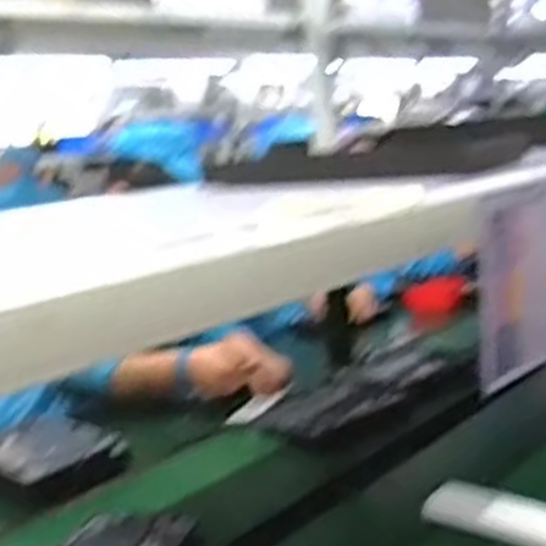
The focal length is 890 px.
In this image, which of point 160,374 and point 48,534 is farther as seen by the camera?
point 160,374

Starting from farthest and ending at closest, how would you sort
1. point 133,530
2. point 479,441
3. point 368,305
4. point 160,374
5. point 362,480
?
point 368,305 > point 160,374 > point 479,441 > point 362,480 > point 133,530

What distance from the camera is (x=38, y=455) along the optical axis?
4.802 feet

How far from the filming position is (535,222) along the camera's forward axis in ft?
3.482

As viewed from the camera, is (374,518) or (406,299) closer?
(374,518)

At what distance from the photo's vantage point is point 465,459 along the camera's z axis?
1468mm

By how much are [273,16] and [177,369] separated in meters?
0.743

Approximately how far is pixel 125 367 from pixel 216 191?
18.51 inches

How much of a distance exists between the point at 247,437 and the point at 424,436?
0.309 meters

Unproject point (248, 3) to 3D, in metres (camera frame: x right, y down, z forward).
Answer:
(-0.050, -0.547, 1.795)

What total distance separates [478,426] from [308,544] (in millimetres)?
489

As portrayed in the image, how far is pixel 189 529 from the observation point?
119.1cm

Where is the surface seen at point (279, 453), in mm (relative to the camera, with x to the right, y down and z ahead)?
(10, 302, 1487)

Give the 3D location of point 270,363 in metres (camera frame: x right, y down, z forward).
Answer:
(-0.006, 0.185, 1.821)

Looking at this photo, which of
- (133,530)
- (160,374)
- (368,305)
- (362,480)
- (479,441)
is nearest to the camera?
(133,530)

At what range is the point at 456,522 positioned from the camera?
1.094 metres

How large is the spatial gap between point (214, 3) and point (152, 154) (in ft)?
1.175

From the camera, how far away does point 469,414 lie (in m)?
1.613

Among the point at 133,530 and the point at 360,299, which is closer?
the point at 133,530

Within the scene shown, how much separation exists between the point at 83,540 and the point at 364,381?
751mm

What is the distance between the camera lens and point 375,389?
1.754 metres

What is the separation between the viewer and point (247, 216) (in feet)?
4.645

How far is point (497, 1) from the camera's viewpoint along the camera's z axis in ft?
8.590
